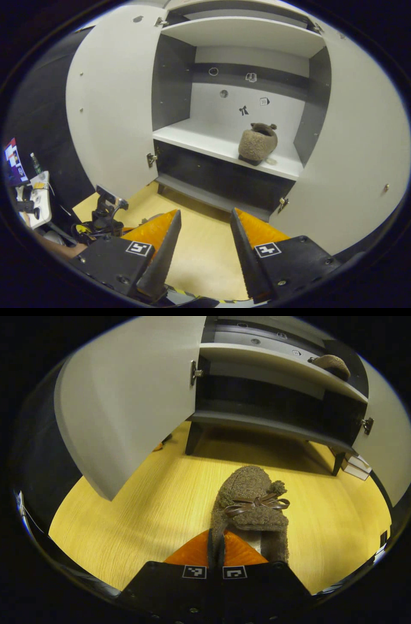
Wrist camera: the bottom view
### Estimate the real-world distance between the shoe cabinet at [272, 425] and the wooden floor at [152, 508]. [inches]
11

### Give me the range from the camera to the shoe cabinet at [272, 425]. [inches]
9

### Depth check: is the surface at [165, 526] in front of the surface at [213, 463] from the camera's point of view? Write 1 for yes and 0 for no.
1

### I'd like the distance from the camera to the wooden floor at [152, 508]. [inches]
9

